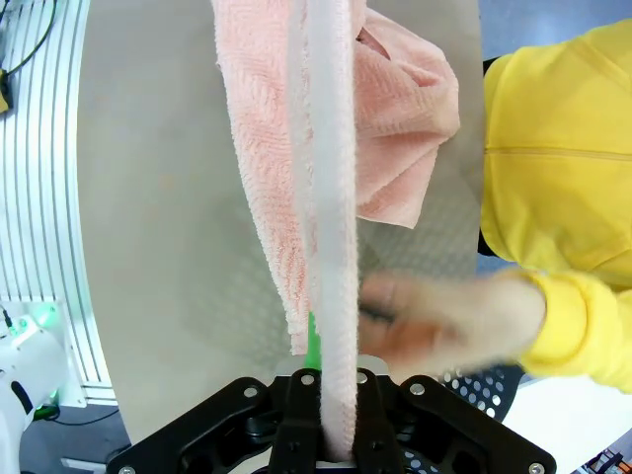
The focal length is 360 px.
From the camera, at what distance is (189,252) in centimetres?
45.4

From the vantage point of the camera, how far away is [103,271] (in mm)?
431

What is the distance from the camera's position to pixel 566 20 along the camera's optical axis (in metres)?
1.445

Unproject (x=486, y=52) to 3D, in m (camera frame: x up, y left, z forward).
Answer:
(0.905, -0.797, 1.388)

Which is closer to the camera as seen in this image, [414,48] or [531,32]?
[414,48]

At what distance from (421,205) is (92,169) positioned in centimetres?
44.5

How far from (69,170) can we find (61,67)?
0.195 meters

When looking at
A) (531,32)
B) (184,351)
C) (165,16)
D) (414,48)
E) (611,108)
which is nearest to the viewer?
(611,108)

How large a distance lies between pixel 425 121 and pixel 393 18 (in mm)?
189

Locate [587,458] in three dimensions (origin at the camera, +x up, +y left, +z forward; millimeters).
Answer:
(-844, -1064, 926)

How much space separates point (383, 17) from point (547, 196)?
334mm

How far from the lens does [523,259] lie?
51.9 centimetres

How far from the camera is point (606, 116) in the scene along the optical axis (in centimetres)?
30.0

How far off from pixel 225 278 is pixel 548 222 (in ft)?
1.492

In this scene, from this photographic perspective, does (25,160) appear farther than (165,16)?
Yes

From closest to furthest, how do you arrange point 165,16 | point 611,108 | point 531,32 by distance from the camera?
point 611,108 → point 165,16 → point 531,32

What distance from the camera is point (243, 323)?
491 mm

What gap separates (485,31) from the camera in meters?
1.365

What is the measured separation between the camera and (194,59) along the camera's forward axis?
1.314ft

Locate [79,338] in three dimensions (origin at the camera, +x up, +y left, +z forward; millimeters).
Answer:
(-183, 464, 575)

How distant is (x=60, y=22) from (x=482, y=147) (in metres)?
0.786

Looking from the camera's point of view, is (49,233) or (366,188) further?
(49,233)

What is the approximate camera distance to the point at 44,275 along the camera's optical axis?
535mm
